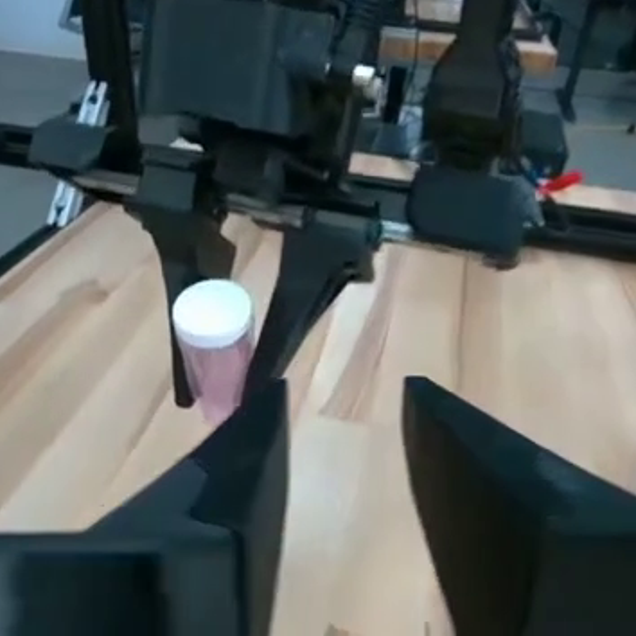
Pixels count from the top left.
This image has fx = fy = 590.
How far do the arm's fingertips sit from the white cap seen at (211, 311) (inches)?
Around 3.9 inches to the white cap seen at (211, 311).
